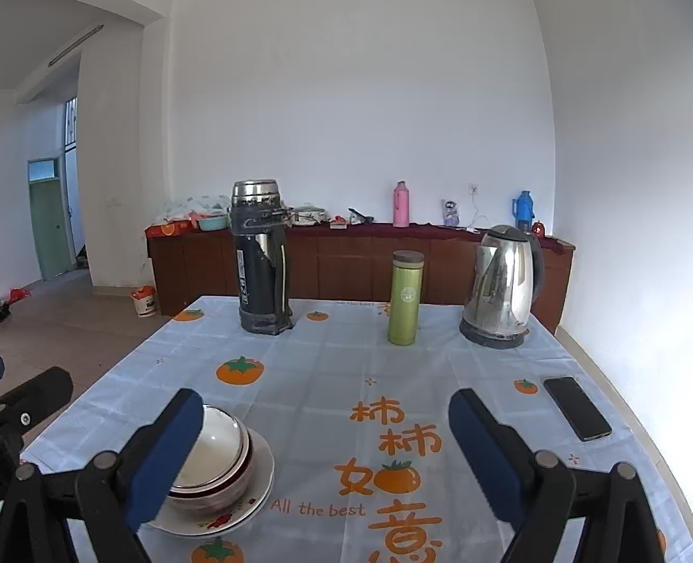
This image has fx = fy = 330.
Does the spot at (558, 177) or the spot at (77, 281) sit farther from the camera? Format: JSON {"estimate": "spot at (77, 281)"}
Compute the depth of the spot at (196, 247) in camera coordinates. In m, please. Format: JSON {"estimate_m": 2.46}
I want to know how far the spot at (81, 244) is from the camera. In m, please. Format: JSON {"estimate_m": 4.46}
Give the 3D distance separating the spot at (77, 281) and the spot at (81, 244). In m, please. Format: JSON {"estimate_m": 1.08}
